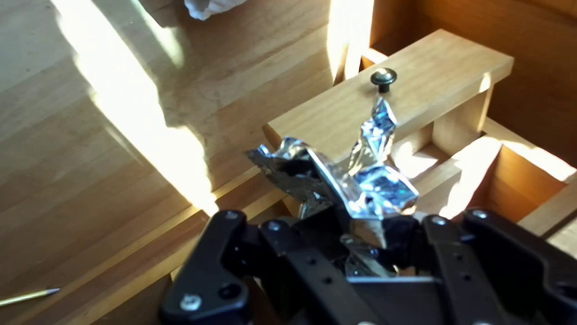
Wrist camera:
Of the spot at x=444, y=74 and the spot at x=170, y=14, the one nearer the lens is the spot at x=444, y=74.
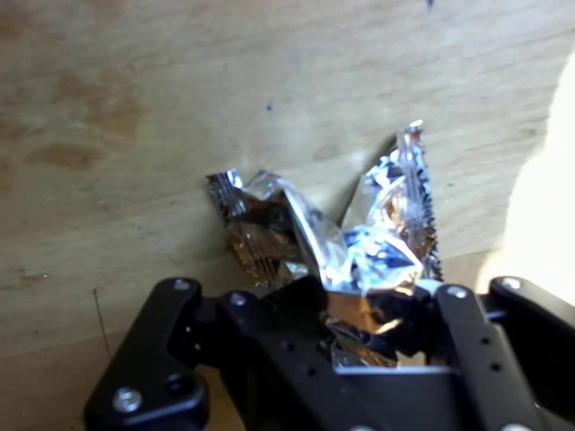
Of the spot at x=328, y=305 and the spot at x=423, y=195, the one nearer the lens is the spot at x=328, y=305.
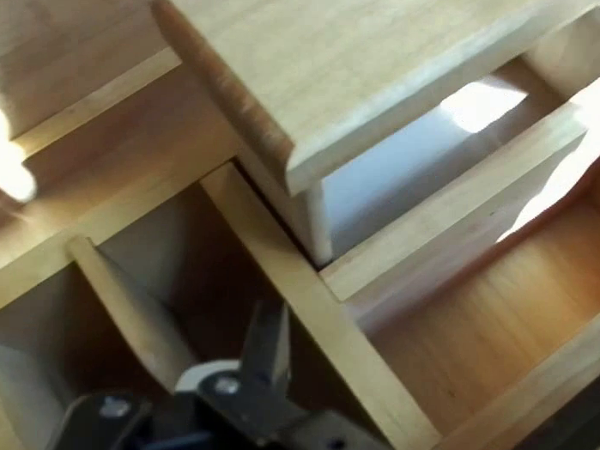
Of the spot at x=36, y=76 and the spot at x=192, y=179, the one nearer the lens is the spot at x=192, y=179.
